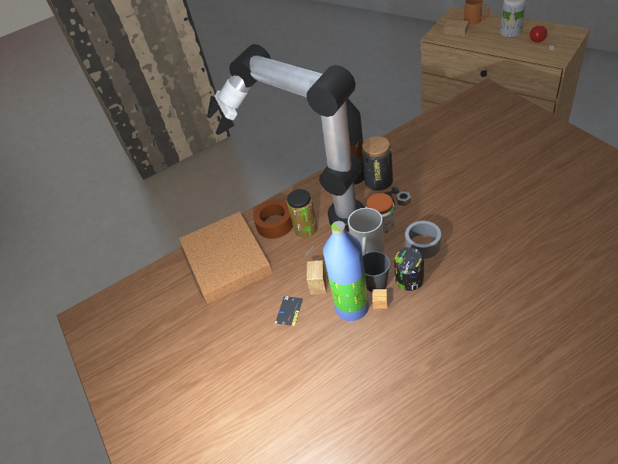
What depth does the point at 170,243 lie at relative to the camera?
112.48 inches

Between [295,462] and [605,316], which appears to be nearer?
[295,462]

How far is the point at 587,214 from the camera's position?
59.46 inches

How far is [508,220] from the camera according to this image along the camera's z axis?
153.9 cm

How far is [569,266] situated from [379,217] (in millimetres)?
497

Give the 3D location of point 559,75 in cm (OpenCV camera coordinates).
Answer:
(96.3, -60.1, 212.2)

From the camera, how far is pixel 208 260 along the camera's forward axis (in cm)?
155.4

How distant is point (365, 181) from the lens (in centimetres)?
169.6

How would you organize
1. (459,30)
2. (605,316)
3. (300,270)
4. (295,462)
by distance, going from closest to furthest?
(295,462) → (605,316) → (300,270) → (459,30)

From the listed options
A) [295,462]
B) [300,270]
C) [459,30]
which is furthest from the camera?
[459,30]

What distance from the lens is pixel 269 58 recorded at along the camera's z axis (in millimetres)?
1556

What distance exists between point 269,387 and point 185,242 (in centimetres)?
52.5

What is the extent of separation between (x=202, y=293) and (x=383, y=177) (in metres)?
0.627

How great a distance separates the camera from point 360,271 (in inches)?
50.36

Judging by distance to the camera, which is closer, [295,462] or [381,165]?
[295,462]

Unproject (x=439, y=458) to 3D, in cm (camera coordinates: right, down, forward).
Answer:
(27.2, 46.9, 114.7)

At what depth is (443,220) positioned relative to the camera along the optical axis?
5.174ft

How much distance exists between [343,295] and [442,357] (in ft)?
0.895

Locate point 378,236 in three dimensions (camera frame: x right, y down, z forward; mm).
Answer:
(186, 11, 1472)

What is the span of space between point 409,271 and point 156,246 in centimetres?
181.2

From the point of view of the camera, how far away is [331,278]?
50.86 inches

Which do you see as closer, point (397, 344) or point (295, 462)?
point (295, 462)

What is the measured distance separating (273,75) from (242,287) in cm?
57.2
